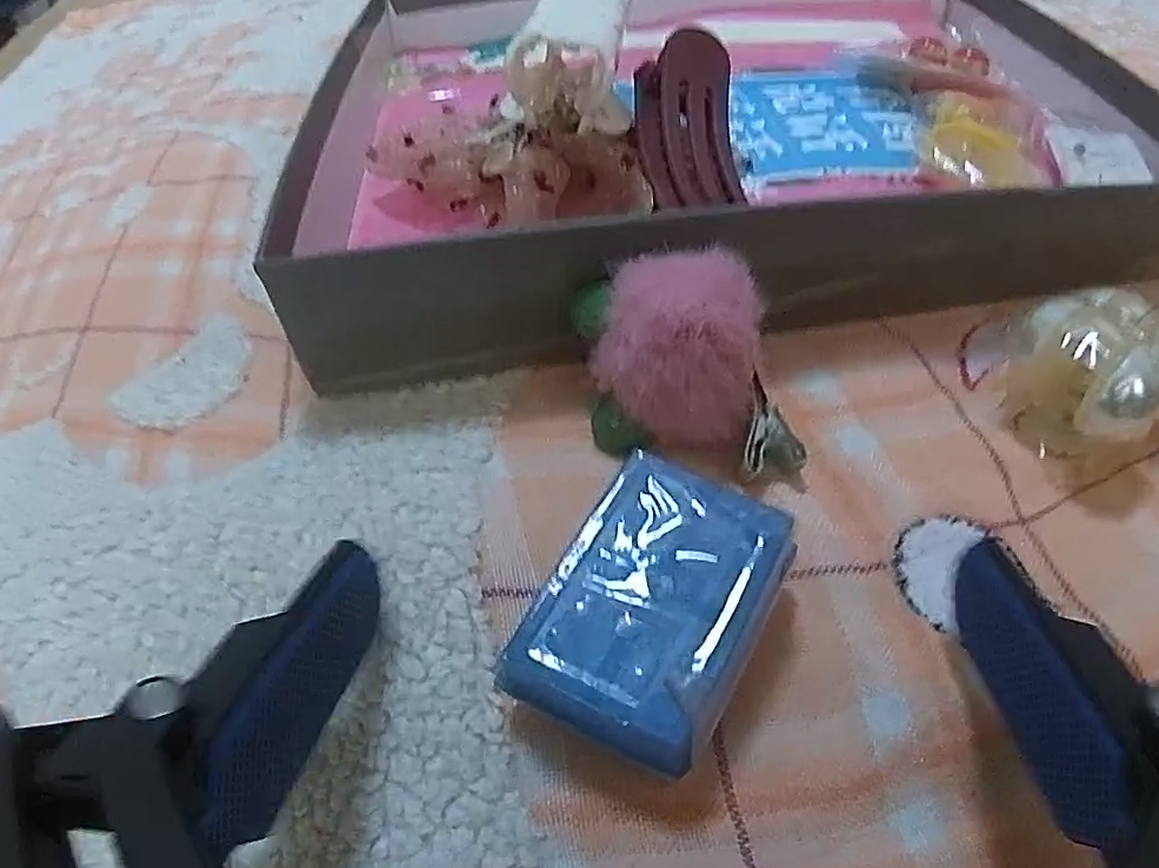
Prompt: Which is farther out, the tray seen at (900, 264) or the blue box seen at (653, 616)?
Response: The more distant is the tray.

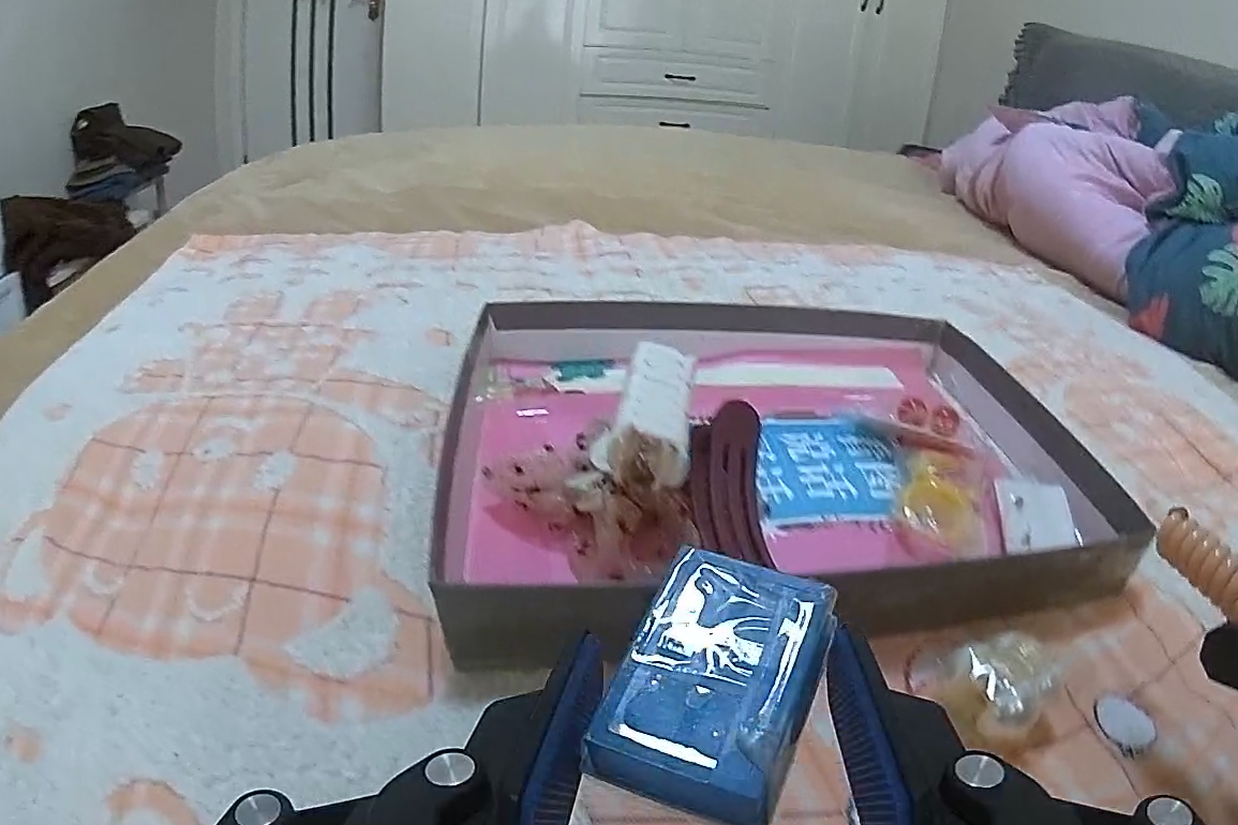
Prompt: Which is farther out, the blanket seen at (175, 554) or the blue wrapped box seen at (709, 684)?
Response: The more distant is the blanket.

